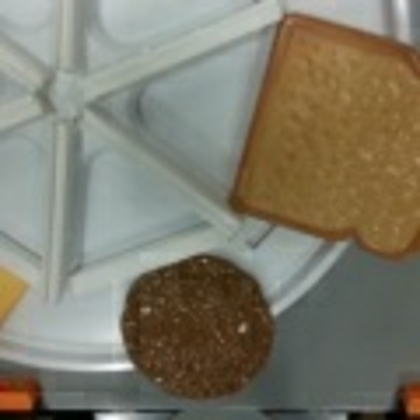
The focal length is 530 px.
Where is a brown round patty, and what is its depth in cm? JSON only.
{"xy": [197, 327], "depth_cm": 25.4}
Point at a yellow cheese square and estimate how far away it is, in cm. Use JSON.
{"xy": [12, 288], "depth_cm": 24.9}
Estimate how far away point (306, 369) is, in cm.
37.5
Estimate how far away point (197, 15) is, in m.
0.205
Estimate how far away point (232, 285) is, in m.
0.248
